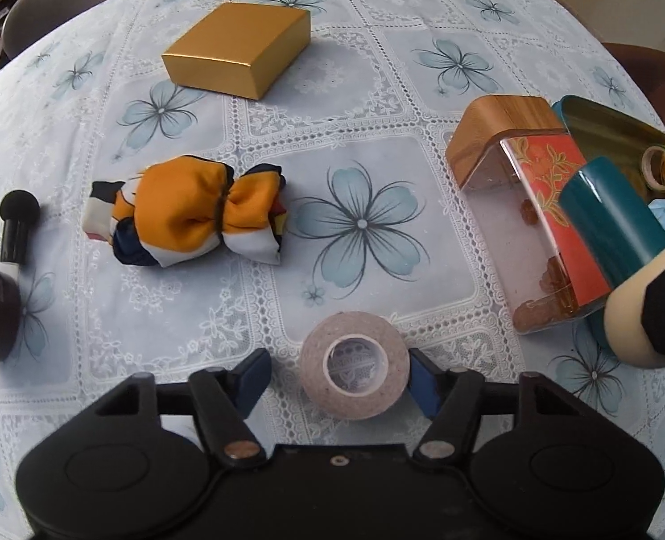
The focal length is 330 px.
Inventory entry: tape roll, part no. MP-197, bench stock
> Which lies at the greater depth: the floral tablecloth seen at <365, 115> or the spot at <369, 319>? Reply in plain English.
I think the floral tablecloth seen at <365, 115>.
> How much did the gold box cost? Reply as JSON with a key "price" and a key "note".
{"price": null, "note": "can't tell the price from a photo"}
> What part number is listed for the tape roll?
MP-197
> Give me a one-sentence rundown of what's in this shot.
A black gripper reaches over a table with a floral cloth, with a roll of tape, an orange patterned fabric bundle, a gold box and various items along the right side.
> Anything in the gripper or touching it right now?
A roll of pinkish tape, between the fingertips.
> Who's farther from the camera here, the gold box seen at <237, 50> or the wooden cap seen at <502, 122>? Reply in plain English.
The gold box is further.
